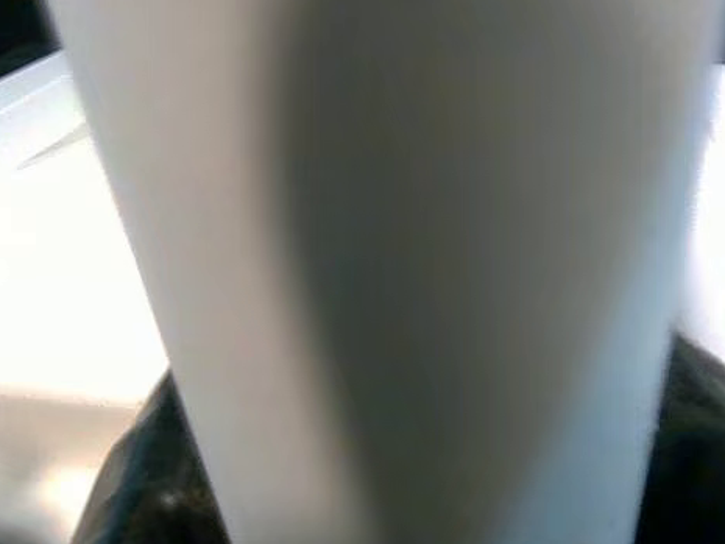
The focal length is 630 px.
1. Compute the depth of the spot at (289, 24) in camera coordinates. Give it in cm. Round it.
7 cm
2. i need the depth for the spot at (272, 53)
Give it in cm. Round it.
7 cm
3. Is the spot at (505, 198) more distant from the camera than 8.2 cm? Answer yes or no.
no
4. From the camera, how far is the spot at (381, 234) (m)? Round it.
0.06 m
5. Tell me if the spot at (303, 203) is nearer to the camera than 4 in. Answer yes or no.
yes
